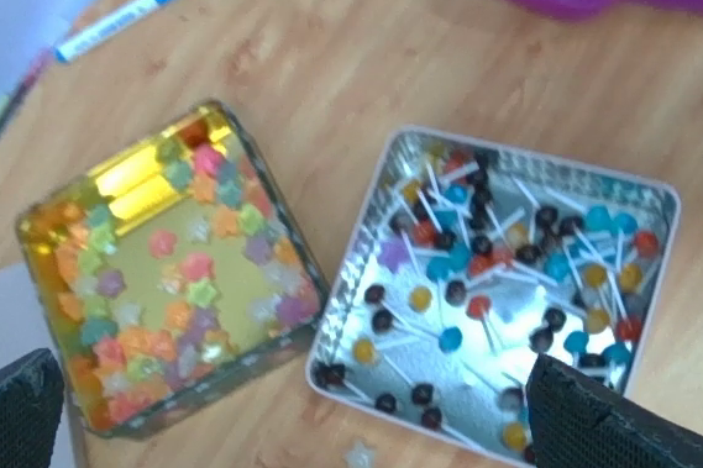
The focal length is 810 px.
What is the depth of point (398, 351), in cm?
50.3
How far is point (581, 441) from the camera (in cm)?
11.8
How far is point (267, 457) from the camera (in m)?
0.515
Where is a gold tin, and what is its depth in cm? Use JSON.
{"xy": [37, 238], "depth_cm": 59.2}
